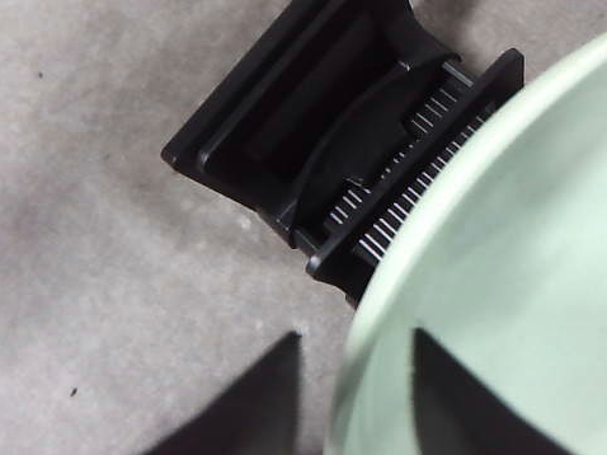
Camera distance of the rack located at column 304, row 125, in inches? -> 9.4
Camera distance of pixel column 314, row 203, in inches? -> 10.0
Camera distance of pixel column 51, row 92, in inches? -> 13.2
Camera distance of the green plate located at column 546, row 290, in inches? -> 6.1
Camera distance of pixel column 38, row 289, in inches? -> 12.6
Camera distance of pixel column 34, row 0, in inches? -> 13.8
